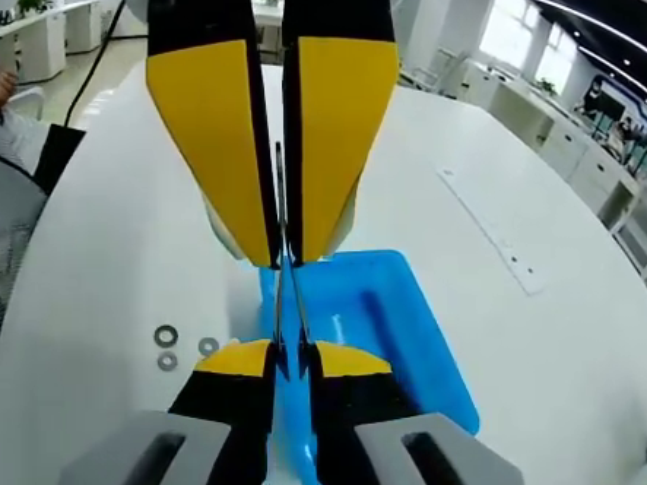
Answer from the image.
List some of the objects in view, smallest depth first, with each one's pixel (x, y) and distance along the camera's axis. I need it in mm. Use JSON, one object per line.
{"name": "metal washer", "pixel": [167, 361], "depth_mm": 191}
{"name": "metal washer", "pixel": [165, 336], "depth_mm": 206}
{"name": "metal washer", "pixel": [208, 346], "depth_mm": 209}
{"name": "white plastic strip", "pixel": [525, 272], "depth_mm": 338}

